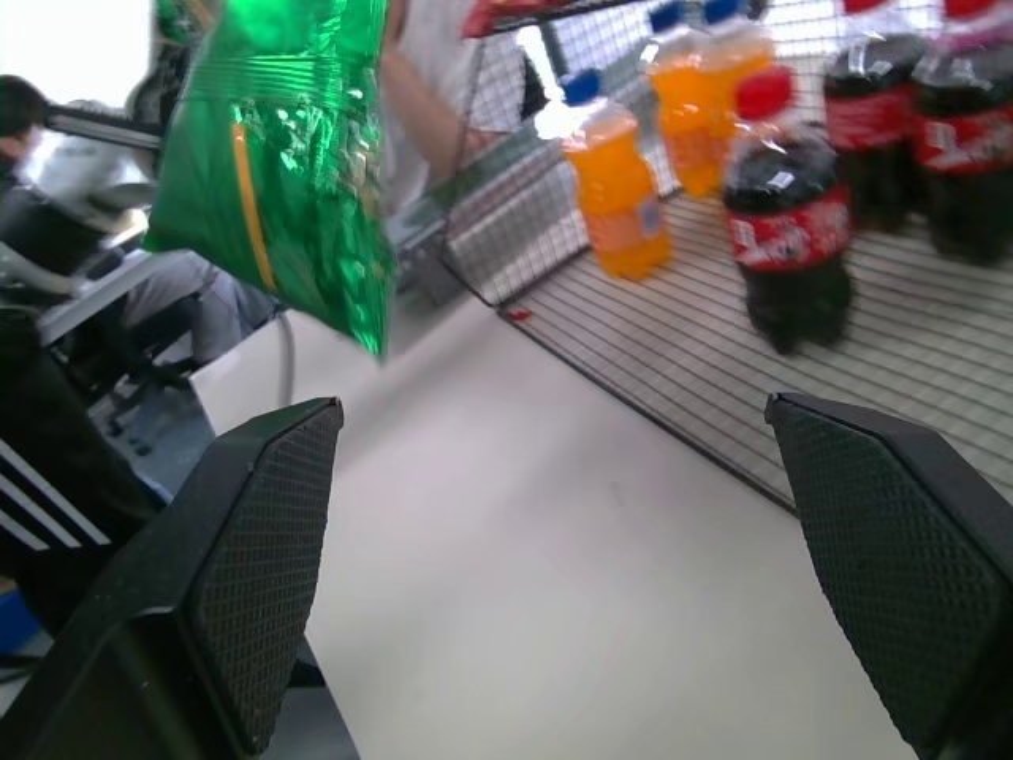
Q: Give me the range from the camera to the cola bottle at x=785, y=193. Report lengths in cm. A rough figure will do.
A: 31
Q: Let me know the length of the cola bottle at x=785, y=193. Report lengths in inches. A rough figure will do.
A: 6
